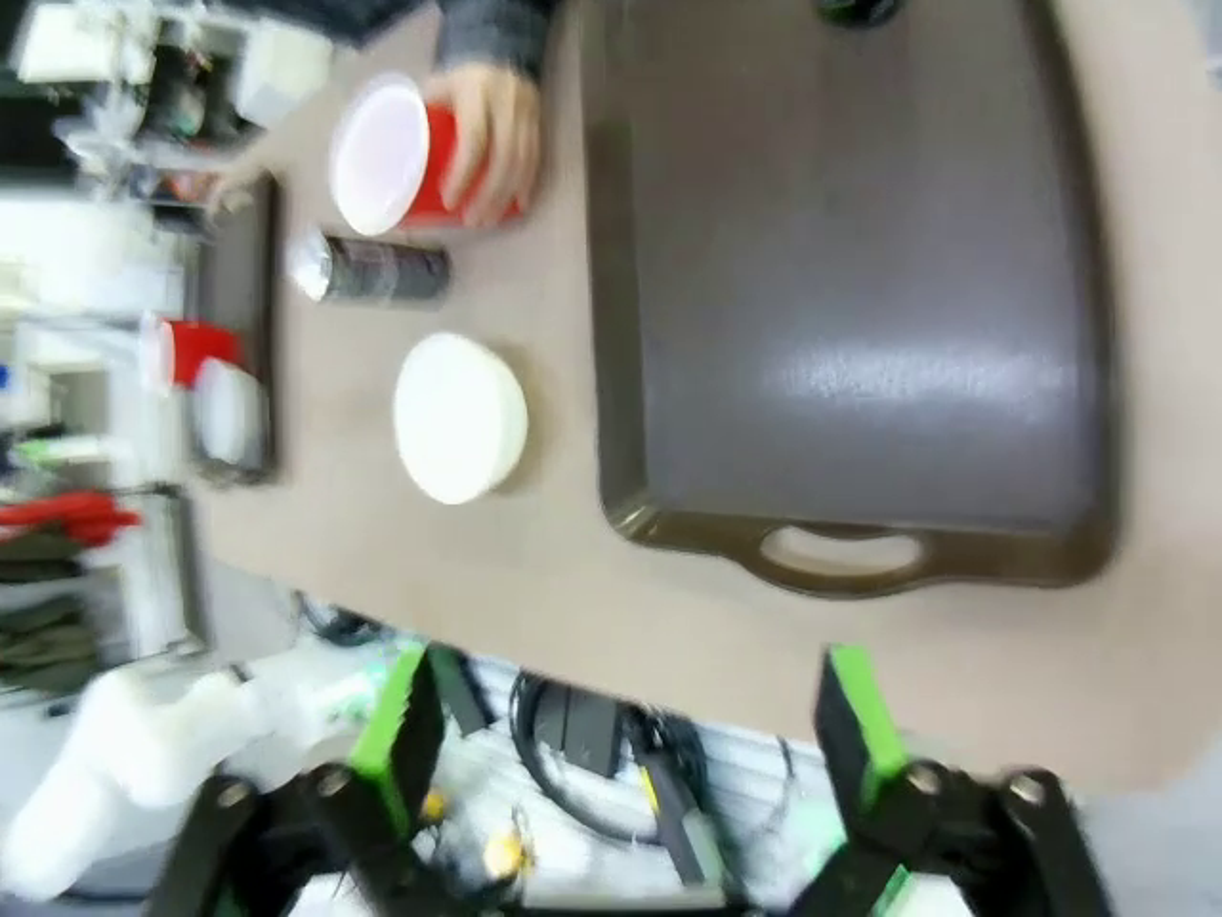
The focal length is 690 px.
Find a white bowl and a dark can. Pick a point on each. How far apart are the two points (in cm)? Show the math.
White bowl: pixel (461, 402), depth ~ 46.2 cm
Dark can: pixel (329, 266), depth ~ 43.5 cm
Difference across the image ~ 13.2 cm
Depth difference = 46.2 - 43.5 = 2.7 cm
Straight-line distance = sqrt(difference across the image**2 + depth difference**2) = sqrt(13.2**2 + 2.7**2) = 13.5 cm
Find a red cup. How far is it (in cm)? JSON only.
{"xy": [176, 348], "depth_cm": 69.6}
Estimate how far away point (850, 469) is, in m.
0.343
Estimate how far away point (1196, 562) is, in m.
0.239
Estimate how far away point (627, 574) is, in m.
0.443
